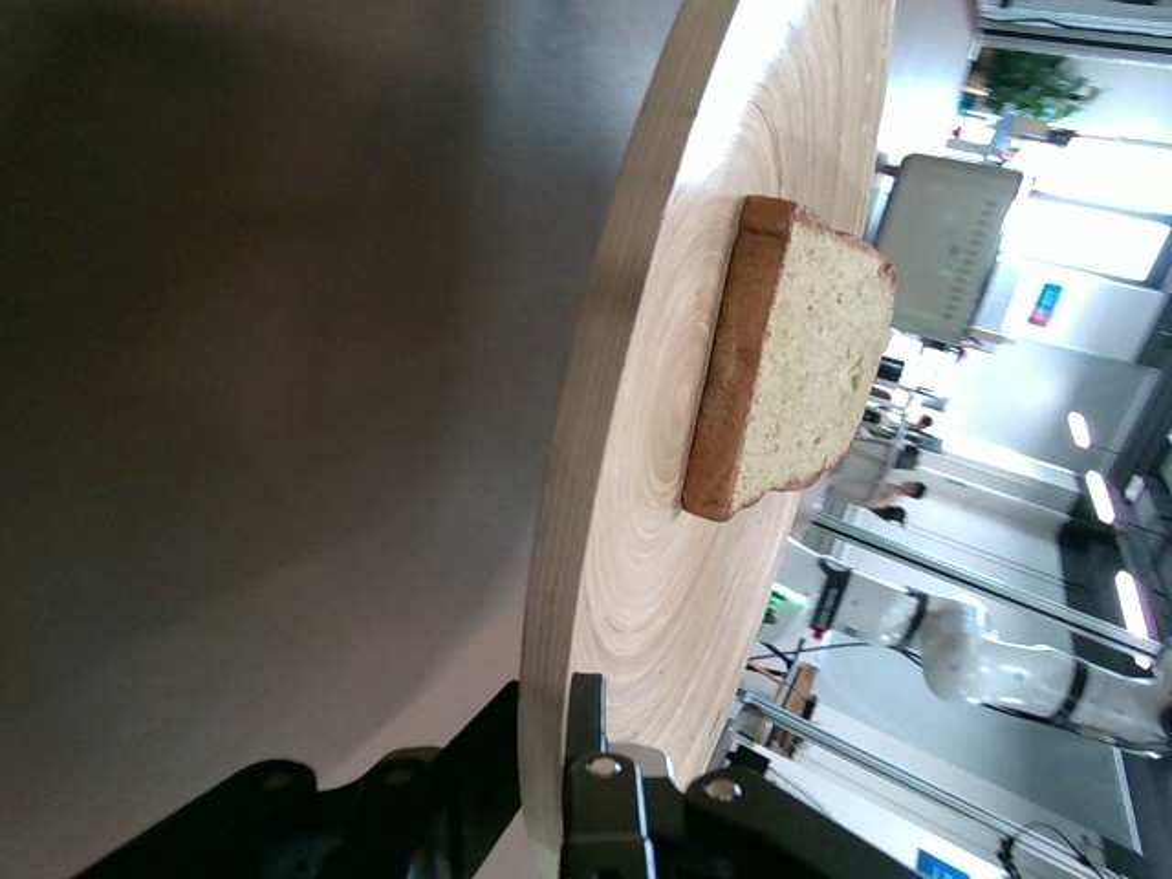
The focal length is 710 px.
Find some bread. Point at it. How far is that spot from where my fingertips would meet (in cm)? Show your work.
Where the fingertips would meet: at (547, 715), depth ≈ 16.4 cm
Bread: at (799, 339), depth ≈ 20.0 cm
Forward = object depth - fingertip depth = 20.0 - 16.4 = 3.6 cm
Right of the fingertips ≈ 6.9 cm
Down from the fingertips ≈ -9.3 cm
Total distance = √(forward² + right² + down²) = √(3.6² + 6.9² + (-9.3)²) = 12.1 cm
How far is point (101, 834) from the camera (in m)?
0.193
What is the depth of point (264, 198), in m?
0.172
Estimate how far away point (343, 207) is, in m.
0.193
